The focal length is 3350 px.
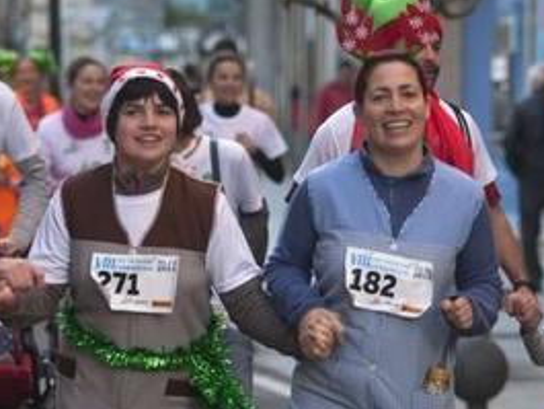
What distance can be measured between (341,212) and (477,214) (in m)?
0.34

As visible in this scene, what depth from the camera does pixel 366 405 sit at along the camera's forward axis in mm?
8066

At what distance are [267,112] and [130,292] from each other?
9.22 m

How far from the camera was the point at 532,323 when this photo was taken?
27.7 ft

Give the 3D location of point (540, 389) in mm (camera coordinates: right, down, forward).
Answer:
(1549, 1064, 19225)

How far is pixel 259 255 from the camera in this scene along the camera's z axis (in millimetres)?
13703

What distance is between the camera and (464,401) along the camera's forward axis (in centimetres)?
1711

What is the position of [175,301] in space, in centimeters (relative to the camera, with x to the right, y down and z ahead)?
(-24, 24, 830)

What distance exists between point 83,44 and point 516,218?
148 feet

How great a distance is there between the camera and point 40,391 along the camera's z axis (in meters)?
11.9

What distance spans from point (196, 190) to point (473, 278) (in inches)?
29.2

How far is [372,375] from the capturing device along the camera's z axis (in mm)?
8059

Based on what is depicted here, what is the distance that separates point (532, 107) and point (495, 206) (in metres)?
16.8

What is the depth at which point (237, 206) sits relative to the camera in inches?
469

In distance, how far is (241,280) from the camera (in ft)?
27.2

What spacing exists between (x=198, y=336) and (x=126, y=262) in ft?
0.86

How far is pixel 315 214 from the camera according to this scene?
27.0ft

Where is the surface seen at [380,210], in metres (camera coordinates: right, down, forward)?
(0.26, 0.01, 8.16)
